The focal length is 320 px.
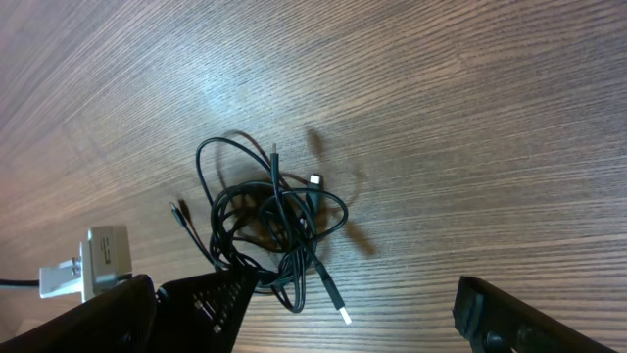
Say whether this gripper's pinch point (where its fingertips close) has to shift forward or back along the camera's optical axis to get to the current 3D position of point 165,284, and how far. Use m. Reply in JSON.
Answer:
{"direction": "forward", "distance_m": 0.115}

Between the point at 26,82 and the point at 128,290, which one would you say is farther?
the point at 26,82

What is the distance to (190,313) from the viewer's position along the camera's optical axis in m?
0.209

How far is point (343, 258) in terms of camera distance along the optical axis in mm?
276

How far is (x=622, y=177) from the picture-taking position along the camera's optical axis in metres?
0.178

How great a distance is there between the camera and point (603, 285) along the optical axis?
20.3cm

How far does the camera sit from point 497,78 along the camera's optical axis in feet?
0.603

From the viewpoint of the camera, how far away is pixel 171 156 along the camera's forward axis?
310mm

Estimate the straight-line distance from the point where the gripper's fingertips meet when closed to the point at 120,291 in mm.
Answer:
50

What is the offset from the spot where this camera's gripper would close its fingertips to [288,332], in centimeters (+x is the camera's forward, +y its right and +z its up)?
(24.9, -2.3, -13.6)

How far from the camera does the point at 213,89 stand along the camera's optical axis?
263 mm

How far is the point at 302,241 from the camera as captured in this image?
10.51 inches

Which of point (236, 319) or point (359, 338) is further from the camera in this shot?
point (359, 338)

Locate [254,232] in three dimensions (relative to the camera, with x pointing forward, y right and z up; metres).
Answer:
(0.305, -0.054, -0.055)

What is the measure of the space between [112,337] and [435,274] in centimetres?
22.9

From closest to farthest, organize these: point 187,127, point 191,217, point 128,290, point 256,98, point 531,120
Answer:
point 128,290
point 531,120
point 256,98
point 187,127
point 191,217

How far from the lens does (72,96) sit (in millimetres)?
334

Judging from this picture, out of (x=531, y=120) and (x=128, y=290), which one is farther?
(x=531, y=120)

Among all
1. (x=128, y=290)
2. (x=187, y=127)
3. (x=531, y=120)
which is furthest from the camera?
(x=187, y=127)

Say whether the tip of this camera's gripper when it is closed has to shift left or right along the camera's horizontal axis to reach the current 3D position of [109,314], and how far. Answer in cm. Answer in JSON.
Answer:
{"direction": "left", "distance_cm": 4.6}

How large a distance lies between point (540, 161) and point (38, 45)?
45.9 cm

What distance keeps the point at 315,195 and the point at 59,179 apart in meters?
0.360

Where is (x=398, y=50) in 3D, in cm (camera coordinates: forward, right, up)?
(19.8, 5.5, 7.9)

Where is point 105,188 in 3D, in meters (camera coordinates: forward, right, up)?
(0.373, -0.243, -0.015)

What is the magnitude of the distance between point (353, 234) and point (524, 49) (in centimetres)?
17.0

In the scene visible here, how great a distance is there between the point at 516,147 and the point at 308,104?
139 mm

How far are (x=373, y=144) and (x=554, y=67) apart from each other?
110 mm
